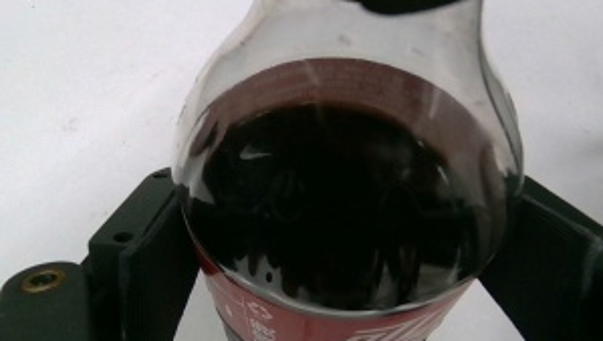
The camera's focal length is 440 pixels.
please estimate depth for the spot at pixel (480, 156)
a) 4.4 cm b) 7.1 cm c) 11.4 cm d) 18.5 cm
b
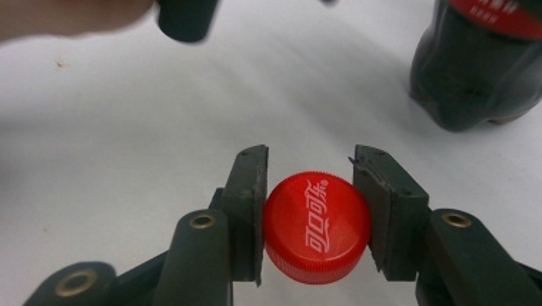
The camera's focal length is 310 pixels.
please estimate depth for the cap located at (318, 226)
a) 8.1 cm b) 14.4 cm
a
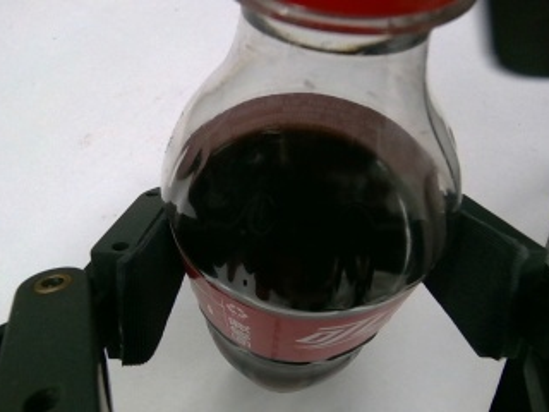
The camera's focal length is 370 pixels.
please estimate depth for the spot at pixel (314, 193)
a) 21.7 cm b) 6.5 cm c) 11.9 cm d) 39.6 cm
b
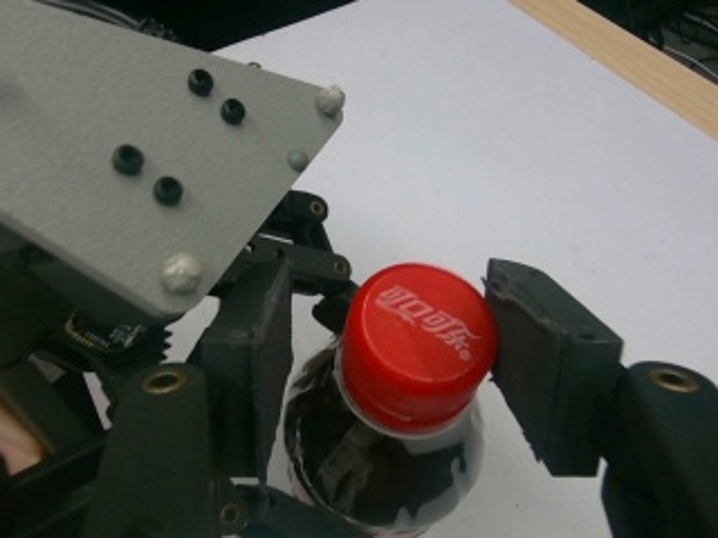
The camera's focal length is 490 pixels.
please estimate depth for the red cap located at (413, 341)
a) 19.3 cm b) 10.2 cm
b
